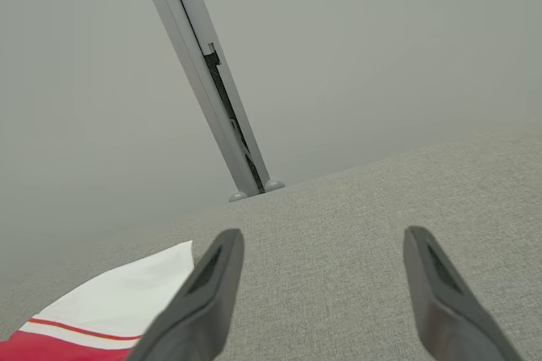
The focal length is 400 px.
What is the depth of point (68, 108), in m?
0.649
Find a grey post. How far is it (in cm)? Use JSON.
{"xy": [189, 43], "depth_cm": 62.8}
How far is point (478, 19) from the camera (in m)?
0.642
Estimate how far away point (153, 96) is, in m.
0.657
